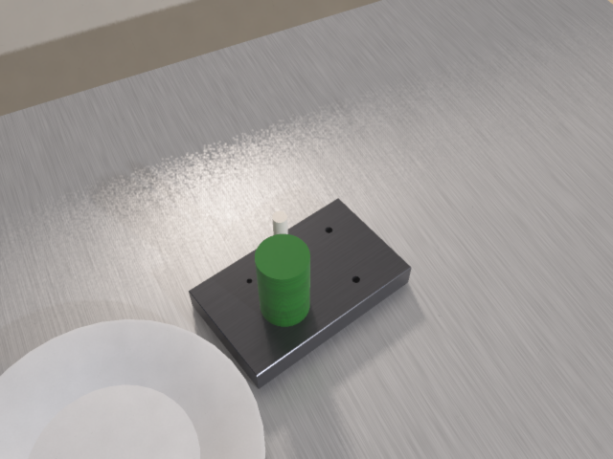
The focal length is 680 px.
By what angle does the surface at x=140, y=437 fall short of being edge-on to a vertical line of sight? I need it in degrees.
90
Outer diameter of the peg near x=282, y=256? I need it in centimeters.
3.4
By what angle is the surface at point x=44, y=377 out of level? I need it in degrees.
22
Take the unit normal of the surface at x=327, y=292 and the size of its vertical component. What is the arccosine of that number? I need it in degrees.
0
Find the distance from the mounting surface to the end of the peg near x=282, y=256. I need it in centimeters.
5.8
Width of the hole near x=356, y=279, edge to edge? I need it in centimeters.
0.6
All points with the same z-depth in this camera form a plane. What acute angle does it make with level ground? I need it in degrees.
37
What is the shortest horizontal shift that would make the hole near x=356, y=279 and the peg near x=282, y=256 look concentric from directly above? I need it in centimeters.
5.3
